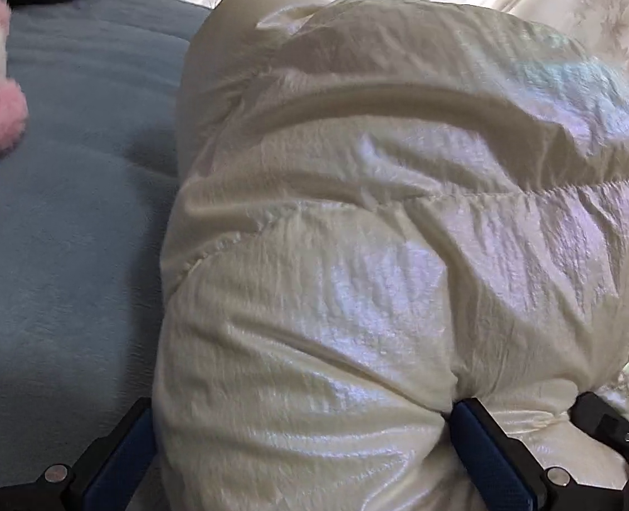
camera-to-spot at pixel x=45, y=153 minus camera-to-spot at pixel x=29, y=242, in mm? No need to be exact. 33 mm.
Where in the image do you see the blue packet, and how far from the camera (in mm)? Not in the image.
How far is the spot at pixel x=300, y=492 from where the picture was taken, in mm? No need to be exact. 65 mm.
